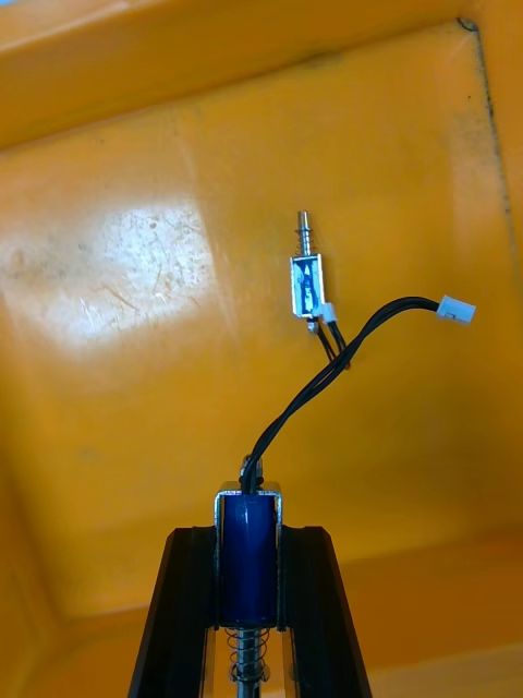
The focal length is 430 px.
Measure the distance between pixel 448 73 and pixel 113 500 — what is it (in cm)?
29.0

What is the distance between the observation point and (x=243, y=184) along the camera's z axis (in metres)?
0.222

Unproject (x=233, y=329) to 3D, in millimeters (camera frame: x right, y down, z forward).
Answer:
(-9, -5, 232)

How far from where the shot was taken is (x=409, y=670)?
7.17 inches

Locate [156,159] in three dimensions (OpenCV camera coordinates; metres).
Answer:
(-0.049, -0.093, 0.221)

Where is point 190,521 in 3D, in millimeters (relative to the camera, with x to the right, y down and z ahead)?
(-35, 106, 246)

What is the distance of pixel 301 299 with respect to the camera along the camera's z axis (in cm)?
21.4

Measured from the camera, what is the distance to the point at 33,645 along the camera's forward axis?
0.240 metres

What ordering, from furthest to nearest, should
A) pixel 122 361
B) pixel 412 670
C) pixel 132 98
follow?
pixel 122 361 → pixel 132 98 → pixel 412 670

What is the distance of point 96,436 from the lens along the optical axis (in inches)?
9.54

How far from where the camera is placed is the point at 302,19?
7.12 inches

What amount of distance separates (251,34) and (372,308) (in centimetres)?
13.9

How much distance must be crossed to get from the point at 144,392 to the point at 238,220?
0.106 m

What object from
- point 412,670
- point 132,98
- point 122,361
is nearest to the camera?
point 412,670

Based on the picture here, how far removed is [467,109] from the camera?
0.699 feet

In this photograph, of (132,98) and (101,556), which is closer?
(132,98)

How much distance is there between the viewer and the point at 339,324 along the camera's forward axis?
0.229m

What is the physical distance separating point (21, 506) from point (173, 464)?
0.095 m

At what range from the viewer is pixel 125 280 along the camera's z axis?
0.755ft

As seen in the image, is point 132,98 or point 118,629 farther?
point 118,629

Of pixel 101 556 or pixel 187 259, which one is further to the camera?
pixel 101 556

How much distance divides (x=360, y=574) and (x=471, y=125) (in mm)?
247

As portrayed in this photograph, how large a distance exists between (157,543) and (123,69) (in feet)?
0.804
